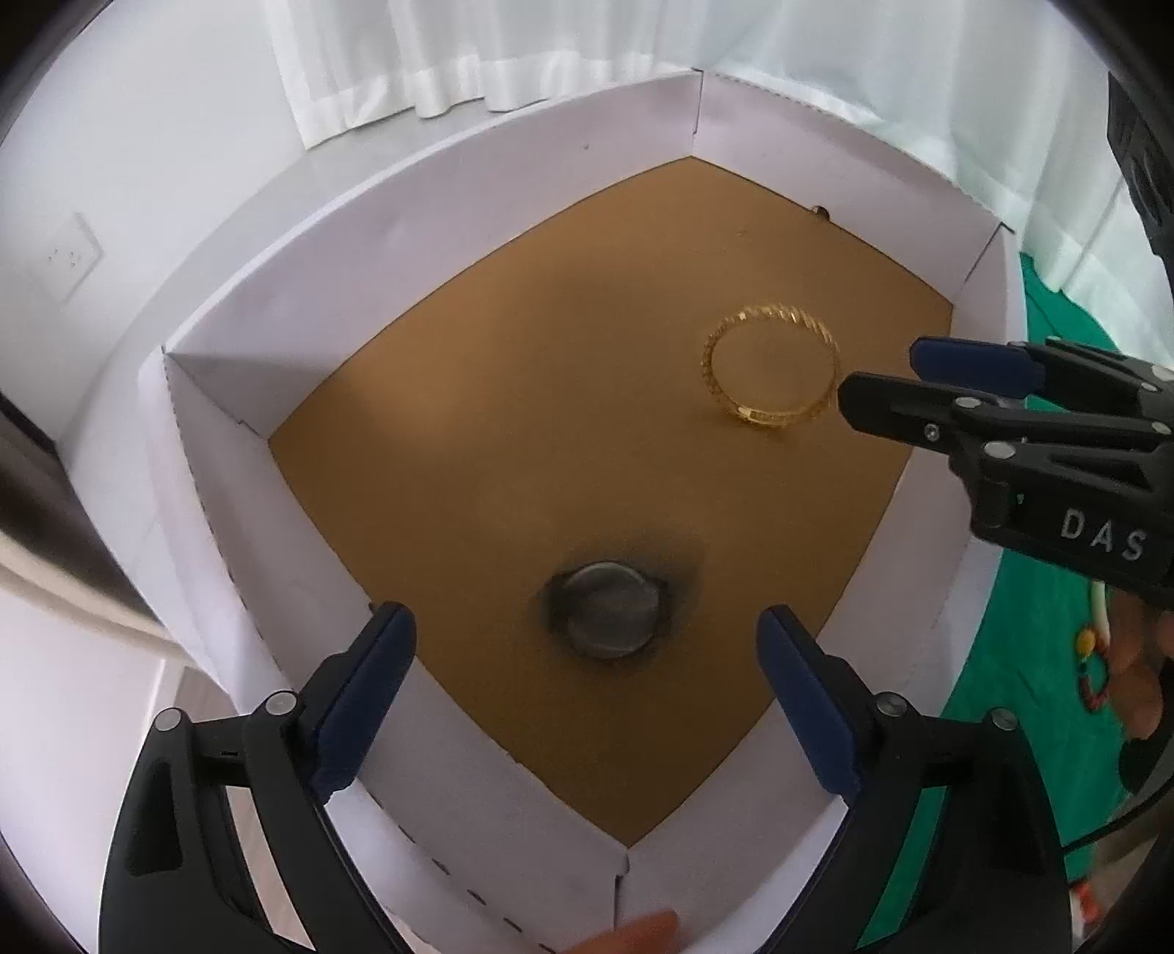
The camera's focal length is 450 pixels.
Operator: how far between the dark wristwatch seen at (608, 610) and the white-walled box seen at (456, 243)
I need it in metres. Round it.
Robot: 0.23 m
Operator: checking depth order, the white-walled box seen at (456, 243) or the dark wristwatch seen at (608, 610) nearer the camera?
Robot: the dark wristwatch
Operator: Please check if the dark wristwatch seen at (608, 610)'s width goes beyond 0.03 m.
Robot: yes
